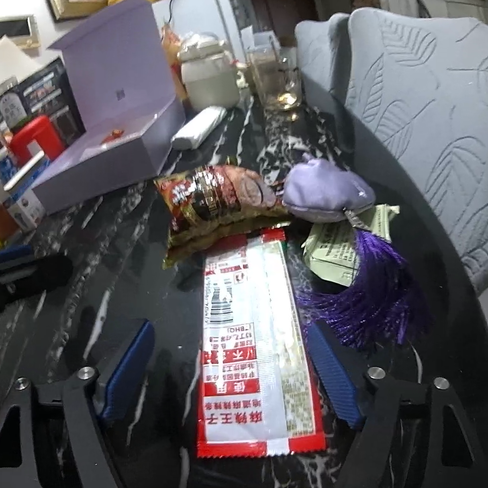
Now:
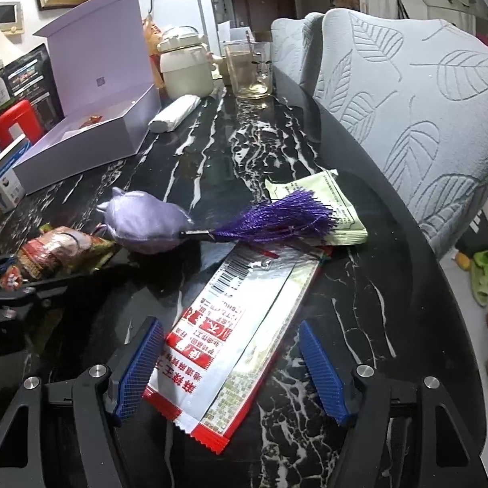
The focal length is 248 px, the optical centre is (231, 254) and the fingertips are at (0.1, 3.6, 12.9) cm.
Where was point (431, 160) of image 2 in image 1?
[477, 183]
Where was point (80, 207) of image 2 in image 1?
[100, 234]
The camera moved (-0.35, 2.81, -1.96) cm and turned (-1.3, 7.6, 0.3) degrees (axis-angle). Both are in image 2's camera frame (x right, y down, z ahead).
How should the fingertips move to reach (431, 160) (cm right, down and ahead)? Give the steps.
In image 1: (477, 183)
Lens distortion: too large to triangulate
Estimated depth ≈ 17.7 cm
Right of the camera ≈ 20.4 cm
Down from the camera ≈ -9.6 cm
Offset = (right, down, depth) - fingertips = (20.4, -9.6, 17.7) - (0.1, 3.6, 12.9) = (20.3, -13.2, 4.8) cm
Between the fingers? no
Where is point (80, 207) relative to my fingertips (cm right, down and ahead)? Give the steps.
In image 1: (100, 234)
Lens distortion: too large to triangulate
Estimated depth ≈ 23.4 cm
Right of the camera ≈ -16.6 cm
Down from the camera ≈ -5.3 cm
Offset = (right, down, depth) - fingertips = (-16.6, -5.3, 23.4) - (0.1, 3.6, 12.9) = (-16.7, -8.9, 10.5) cm
Between the fingers? no
